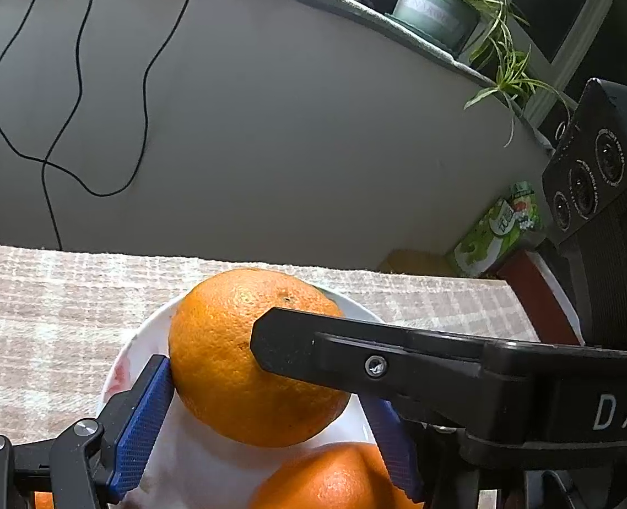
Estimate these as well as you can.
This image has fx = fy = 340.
The camera is separated from point (69, 274) by 16.0 cm.
A string stretched from point (29, 324) to point (166, 395) would measure 10.4 cm.
For point (346, 69) versus point (29, 324), closer to the camera is point (29, 324).
Compared with point (499, 406), point (188, 136) is farther from the lens by 37.9 cm.
The distance from the camera to point (166, 395) is 9.6 cm.
The camera is separated from point (384, 498) by 9.2 cm.
